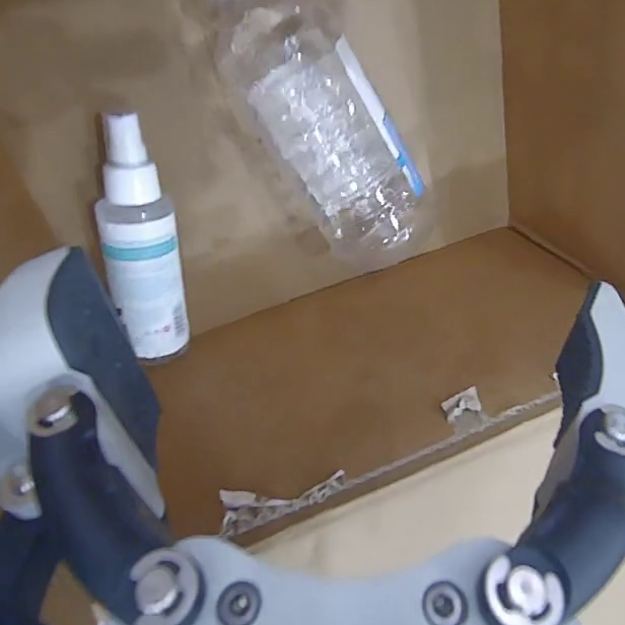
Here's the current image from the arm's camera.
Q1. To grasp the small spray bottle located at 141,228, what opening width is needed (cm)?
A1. About 3.9 centimeters

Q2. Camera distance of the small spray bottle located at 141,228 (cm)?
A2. About 24.8 centimeters

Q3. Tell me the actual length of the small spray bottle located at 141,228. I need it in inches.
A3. About 5.6 inches

